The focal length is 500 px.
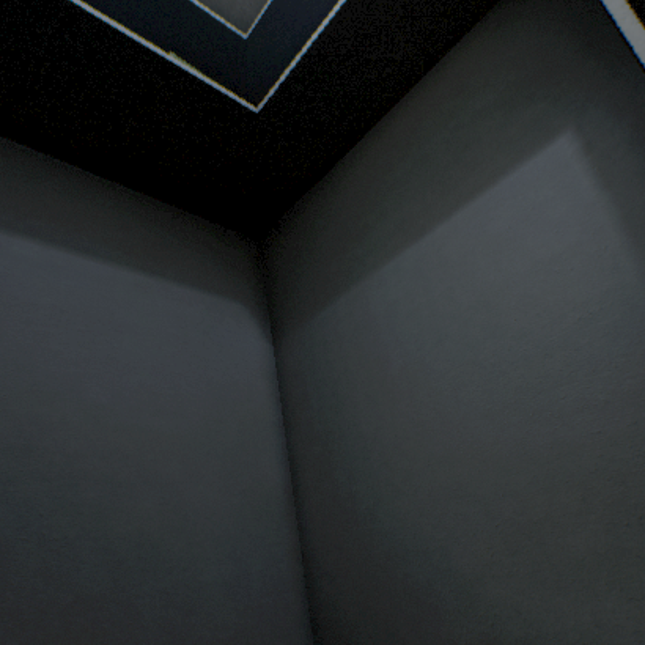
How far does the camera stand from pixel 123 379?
1.33 metres

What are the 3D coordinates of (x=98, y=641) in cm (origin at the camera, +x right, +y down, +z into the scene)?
(-48, 68, 99)

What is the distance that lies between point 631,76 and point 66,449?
1.45m

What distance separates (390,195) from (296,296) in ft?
1.52

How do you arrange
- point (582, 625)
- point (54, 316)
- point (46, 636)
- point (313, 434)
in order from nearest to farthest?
point (582, 625) < point (46, 636) < point (54, 316) < point (313, 434)

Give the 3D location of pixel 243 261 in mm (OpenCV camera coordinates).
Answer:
(-298, -217, 1894)

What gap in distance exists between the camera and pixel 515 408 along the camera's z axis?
1076 millimetres

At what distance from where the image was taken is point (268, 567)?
134 centimetres

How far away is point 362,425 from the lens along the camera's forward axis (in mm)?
1382

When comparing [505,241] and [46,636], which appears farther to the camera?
[505,241]

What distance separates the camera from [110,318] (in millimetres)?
1397

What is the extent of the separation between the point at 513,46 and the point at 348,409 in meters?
1.01

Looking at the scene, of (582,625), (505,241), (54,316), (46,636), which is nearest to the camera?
(582,625)

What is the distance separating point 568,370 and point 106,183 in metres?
1.43

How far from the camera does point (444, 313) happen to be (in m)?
1.27

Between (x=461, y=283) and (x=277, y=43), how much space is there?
1058 mm

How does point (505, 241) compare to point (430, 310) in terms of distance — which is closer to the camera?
point (505, 241)

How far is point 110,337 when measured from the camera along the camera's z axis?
4.49ft

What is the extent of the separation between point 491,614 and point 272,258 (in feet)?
4.43

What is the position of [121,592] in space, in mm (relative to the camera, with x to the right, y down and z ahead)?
(-453, 610, 1067)

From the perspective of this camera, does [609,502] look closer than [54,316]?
Yes

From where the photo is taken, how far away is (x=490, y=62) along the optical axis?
1365 mm

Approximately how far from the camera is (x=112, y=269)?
4.86ft
